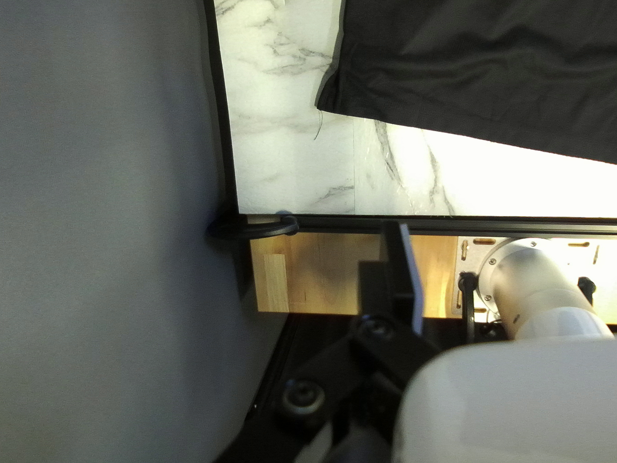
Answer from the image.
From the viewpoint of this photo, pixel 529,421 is 7 centimeters away.
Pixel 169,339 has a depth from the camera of 53 centimeters.
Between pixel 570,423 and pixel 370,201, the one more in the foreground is pixel 570,423.
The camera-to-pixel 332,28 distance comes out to 54 centimeters.
